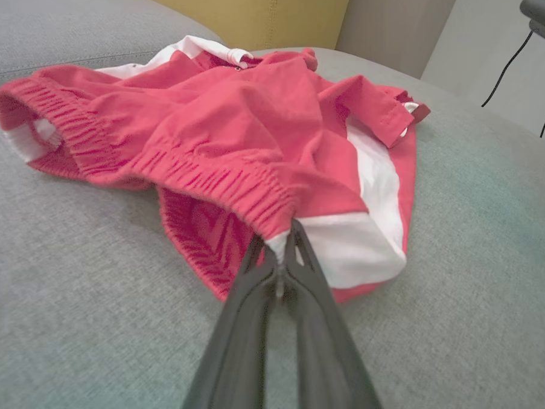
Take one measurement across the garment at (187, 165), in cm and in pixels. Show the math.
Actual size ≈ 23.9 cm
Endpoints: (16, 149), (415, 188)
Size in pixels = sqrt((415 - 16)^2 + (188 - 149)^2) = 401 px
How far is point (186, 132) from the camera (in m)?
0.13
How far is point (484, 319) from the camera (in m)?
0.16
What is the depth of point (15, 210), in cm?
13.8
